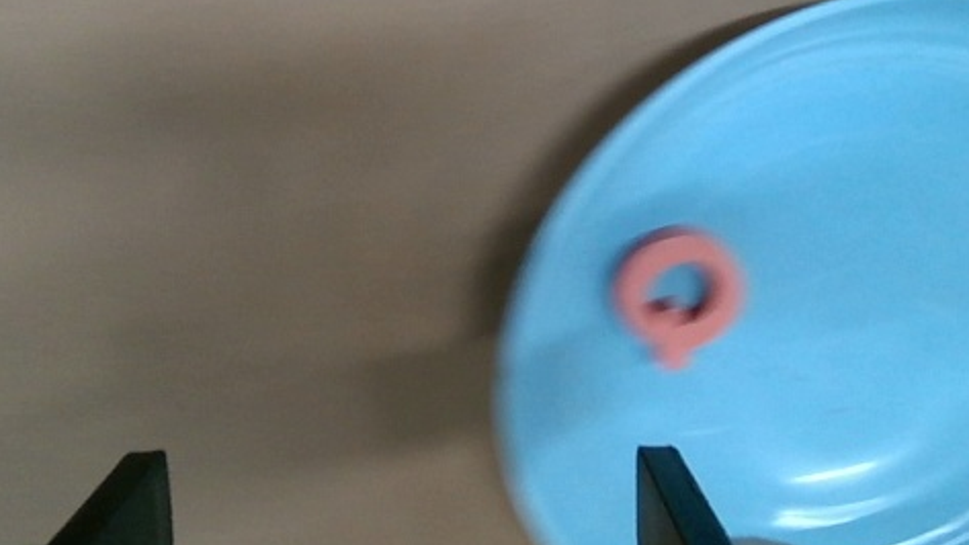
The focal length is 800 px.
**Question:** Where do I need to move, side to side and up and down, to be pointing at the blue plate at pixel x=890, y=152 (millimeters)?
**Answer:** 122 to the right / 61 up

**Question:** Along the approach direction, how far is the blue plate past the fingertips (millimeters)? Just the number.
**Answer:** 44

